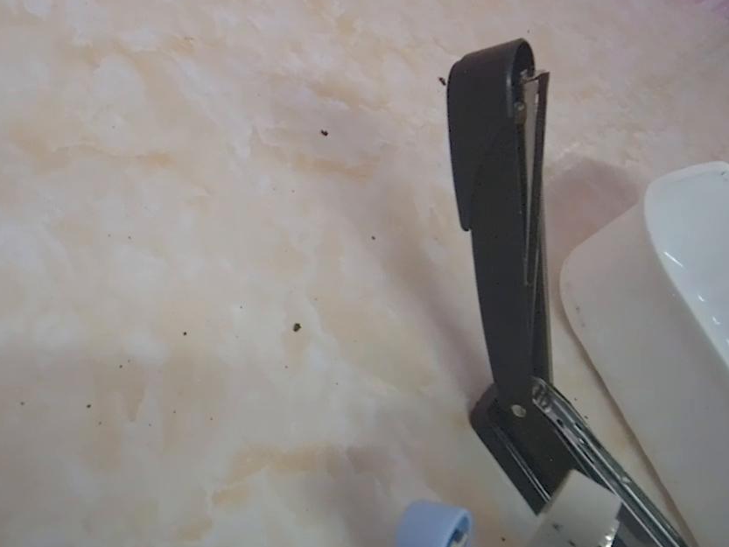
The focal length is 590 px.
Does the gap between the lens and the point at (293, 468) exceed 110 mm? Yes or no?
yes
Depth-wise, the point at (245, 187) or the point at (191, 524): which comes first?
point at (191, 524)
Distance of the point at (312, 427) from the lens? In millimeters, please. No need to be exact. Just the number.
243
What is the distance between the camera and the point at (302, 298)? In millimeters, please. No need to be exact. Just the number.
267
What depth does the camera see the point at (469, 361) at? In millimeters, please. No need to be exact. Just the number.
314
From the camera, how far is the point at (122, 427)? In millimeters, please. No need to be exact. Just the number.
194
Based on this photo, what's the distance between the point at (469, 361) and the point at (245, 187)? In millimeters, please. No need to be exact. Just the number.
137
